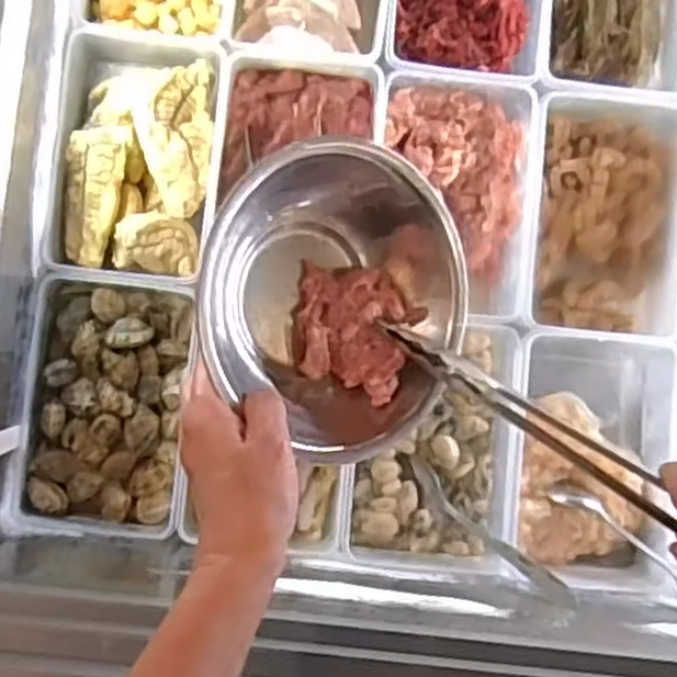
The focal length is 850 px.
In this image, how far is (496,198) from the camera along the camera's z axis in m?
0.681

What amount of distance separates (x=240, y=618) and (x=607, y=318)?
44.7 centimetres

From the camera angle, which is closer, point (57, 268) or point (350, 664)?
point (350, 664)

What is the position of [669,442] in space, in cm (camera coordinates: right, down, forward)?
(25.6, 8.0, 69.0)

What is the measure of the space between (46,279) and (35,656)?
270 millimetres

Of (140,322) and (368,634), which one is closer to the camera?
(368,634)

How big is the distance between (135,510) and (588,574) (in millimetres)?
357

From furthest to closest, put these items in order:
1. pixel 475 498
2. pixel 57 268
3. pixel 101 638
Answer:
pixel 475 498
pixel 57 268
pixel 101 638

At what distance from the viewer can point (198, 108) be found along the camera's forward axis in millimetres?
642

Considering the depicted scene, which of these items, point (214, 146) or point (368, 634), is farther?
point (214, 146)

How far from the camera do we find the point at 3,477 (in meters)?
0.589

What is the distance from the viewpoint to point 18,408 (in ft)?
1.973

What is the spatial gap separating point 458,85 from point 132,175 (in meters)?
0.267

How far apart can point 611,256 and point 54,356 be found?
0.454 m

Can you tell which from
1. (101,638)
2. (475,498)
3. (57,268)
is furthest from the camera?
(475,498)

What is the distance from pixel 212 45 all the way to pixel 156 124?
8.0 cm

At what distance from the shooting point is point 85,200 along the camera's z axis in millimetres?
627

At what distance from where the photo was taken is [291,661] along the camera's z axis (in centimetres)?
48.4

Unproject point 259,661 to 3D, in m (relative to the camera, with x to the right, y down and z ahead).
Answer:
(-0.045, 0.176, 0.475)

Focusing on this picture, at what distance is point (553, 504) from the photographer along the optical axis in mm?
688

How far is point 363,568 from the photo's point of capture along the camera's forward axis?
2.050 feet

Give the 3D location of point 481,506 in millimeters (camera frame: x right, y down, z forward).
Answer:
(110, 131, 688)

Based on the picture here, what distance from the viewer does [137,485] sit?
64.2cm
